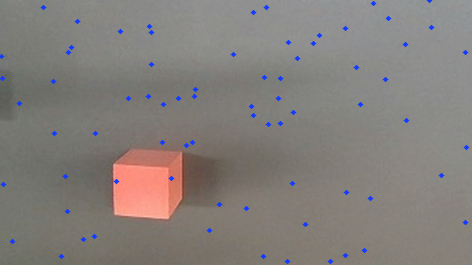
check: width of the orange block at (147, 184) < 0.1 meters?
Yes

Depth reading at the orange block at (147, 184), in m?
I'd estimate 0.594 meters.

